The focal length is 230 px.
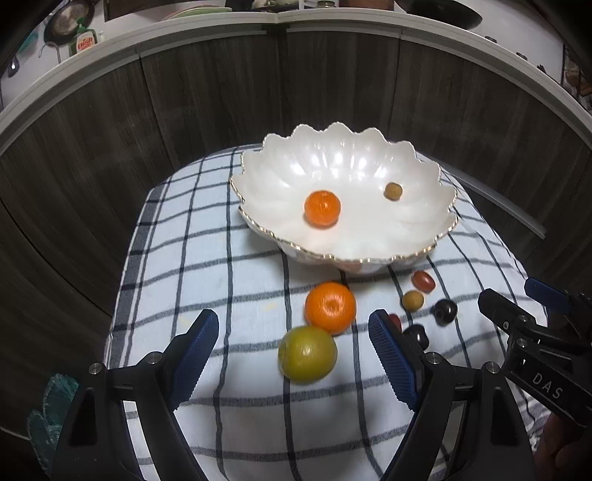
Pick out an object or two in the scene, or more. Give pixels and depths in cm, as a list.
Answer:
- white scalloped bowl (436, 195): 25.9 cm
- green-yellow fruit (306, 354): 15.2 cm
- small yellow-brown fruit (393, 191): 29.8 cm
- small yellow fruit (412, 300): 20.2 cm
- checked cloth (207, 258): 26.2 cm
- red grape tomato (423, 281): 21.9 cm

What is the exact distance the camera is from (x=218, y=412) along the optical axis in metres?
0.155

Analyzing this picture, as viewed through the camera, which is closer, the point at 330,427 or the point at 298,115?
the point at 330,427

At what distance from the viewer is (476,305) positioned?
20.1 centimetres

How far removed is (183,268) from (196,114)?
1.438 ft

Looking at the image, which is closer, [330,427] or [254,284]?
[330,427]

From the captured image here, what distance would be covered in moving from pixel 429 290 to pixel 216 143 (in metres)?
0.619

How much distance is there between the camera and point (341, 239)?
0.875ft

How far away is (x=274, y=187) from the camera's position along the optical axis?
318 mm

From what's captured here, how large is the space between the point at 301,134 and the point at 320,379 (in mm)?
347

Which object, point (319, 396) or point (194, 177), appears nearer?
point (319, 396)

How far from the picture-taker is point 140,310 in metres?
0.216

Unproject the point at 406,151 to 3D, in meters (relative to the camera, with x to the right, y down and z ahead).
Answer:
(0.182, -0.160, 0.304)

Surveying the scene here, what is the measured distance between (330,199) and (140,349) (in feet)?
0.908

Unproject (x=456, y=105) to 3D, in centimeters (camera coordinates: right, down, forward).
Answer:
(39.9, -35.7, 35.9)

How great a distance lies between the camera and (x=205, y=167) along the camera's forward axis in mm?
394

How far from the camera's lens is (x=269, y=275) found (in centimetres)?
24.7

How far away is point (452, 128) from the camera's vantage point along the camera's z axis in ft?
1.345
